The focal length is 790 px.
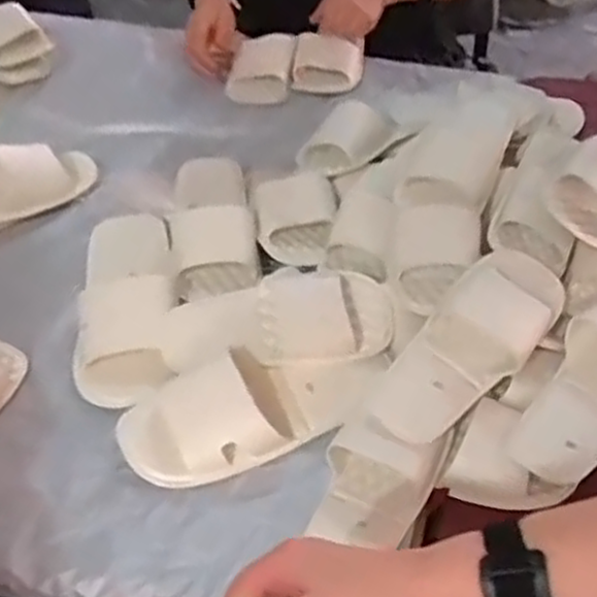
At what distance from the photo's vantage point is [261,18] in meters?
1.893

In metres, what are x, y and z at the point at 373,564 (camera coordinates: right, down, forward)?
(0.040, 0.144, 0.413)

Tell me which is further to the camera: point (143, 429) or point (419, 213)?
point (419, 213)

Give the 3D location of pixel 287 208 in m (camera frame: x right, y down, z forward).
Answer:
(-0.010, -0.104, 0.981)

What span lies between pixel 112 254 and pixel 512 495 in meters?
0.561

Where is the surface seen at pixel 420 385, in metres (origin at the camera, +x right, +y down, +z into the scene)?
(0.117, 0.083, 0.744)

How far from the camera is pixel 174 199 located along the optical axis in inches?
41.91

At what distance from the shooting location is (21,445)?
83.3 centimetres

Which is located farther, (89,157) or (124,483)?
(89,157)

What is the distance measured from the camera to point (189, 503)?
2.472ft

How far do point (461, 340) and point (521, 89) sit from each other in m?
0.668

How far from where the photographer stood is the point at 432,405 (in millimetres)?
740

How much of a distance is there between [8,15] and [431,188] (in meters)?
0.903

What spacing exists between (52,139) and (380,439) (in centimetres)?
76.4

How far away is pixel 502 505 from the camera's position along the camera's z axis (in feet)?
2.324

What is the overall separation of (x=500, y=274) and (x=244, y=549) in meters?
0.365

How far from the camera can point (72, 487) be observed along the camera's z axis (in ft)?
2.566

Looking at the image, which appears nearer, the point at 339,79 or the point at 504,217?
the point at 504,217

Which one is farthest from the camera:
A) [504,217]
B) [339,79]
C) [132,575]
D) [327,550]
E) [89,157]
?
[339,79]

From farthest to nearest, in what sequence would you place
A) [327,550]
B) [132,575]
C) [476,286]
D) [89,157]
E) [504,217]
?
[89,157] → [504,217] → [476,286] → [132,575] → [327,550]

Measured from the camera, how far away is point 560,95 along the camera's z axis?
4.221 ft

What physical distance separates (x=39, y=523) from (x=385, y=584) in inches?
17.71

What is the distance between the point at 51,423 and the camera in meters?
0.858
